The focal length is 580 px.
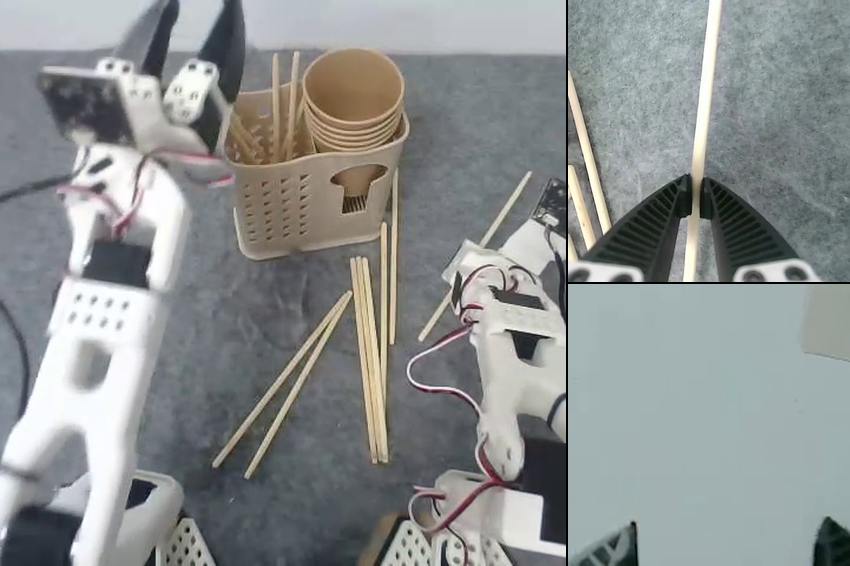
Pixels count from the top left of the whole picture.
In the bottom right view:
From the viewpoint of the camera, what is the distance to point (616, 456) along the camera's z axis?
39.3 cm

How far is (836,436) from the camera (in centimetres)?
42.8

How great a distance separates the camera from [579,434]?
38.5cm

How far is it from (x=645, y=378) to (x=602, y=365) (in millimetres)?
30

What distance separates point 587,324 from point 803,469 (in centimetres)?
18.5

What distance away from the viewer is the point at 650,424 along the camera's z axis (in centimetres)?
39.5

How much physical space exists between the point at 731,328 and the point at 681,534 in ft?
0.49

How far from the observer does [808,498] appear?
17.05 inches

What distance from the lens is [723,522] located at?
0.42 meters

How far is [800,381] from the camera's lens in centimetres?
41.4

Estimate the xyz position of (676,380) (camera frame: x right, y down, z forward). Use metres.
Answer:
(-0.022, -0.030, 0.393)

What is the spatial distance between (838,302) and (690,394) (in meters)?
0.12

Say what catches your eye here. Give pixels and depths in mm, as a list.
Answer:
- small beige square [843, 316]: 411 mm

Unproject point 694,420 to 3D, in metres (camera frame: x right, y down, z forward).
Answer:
(-0.010, -0.003, 0.401)

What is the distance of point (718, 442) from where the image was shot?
0.41 metres
